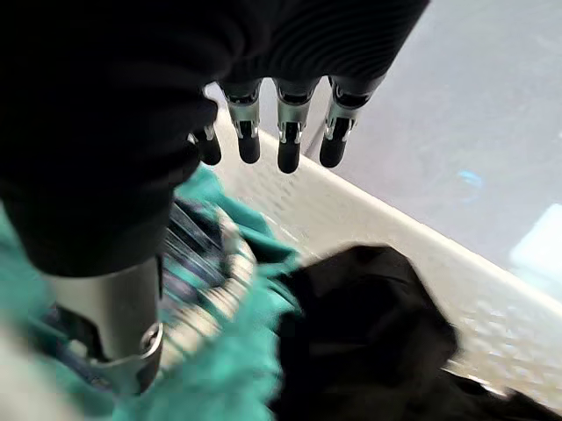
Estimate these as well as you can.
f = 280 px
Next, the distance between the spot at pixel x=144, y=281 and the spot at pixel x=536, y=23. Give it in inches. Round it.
roughly 24 in
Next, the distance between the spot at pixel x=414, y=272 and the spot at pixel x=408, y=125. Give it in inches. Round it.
roughly 15 in
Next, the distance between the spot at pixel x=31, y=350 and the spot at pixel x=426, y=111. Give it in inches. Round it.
roughly 23 in
